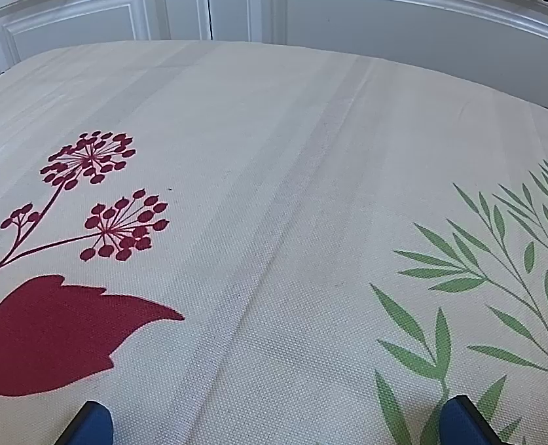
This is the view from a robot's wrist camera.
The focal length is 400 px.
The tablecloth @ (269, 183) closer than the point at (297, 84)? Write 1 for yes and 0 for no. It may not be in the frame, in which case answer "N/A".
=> 1
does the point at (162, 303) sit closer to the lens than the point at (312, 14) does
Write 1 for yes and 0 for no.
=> 1
